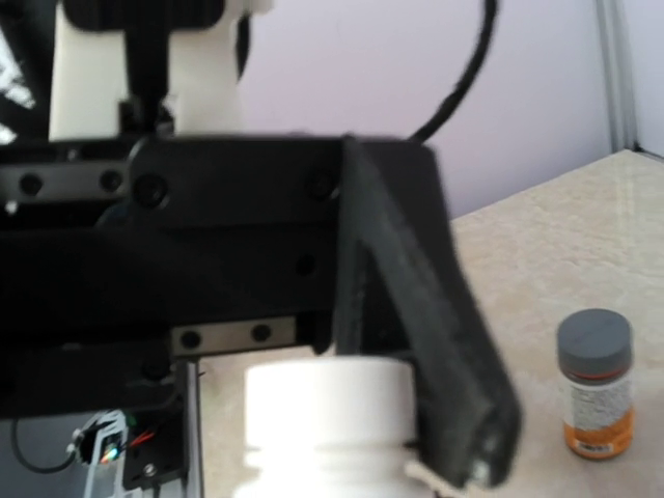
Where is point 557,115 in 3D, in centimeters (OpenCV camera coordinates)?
(36.2, -21.0, 77.8)

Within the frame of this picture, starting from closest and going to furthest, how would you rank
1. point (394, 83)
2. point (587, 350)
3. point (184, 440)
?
point (587, 350)
point (184, 440)
point (394, 83)

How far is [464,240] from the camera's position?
691mm

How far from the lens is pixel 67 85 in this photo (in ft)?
0.411

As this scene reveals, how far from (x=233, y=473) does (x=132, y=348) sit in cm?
38.6

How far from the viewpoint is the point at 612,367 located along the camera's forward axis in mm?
309

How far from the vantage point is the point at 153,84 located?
129mm

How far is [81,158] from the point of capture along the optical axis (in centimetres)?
12.5

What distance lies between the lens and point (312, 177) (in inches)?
4.87

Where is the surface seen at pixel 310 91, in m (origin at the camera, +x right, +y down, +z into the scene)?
(-0.021, -0.206, 0.675)

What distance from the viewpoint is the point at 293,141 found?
120 mm

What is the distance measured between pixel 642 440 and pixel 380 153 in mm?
371

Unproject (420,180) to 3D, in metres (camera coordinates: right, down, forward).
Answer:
(0.020, -0.015, 0.110)

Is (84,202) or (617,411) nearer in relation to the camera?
(84,202)

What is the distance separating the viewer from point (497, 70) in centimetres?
72.3

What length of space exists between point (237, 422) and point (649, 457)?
1.237 feet

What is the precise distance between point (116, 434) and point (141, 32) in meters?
0.552

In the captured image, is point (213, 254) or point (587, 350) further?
point (587, 350)

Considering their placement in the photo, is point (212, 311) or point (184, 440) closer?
point (212, 311)

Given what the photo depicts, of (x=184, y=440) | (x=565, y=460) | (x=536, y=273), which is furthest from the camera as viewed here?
(x=536, y=273)

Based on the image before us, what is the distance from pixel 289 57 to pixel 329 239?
1.865ft

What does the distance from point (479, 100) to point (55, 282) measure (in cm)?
71.6

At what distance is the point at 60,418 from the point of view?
611 mm
